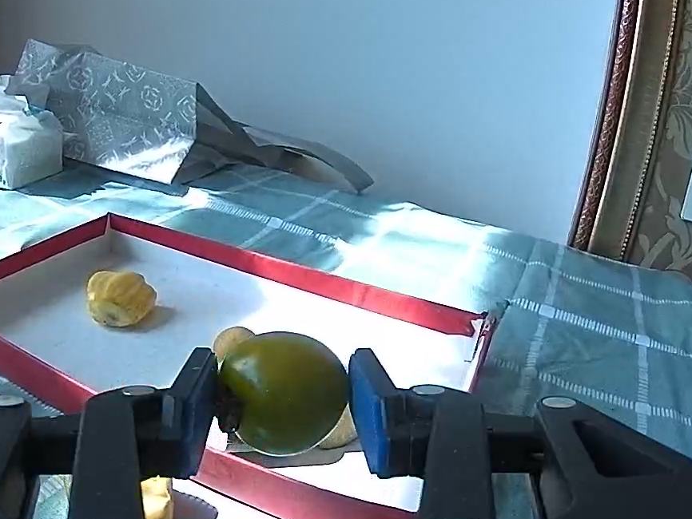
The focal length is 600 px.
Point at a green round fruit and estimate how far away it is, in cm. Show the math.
Location: (288, 375)
Opposite edges: (273, 456), (284, 331)
Span in pixels = sqrt((284 - 273)^2 + (456 - 331)^2) = 125 px
Real span: about 2.9 cm
Depth = focal length * real span / span in pixels = 600 * 2.9 / 125 = 13.9 cm
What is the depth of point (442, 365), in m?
0.373
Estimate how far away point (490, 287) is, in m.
0.502
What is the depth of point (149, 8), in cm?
97.6
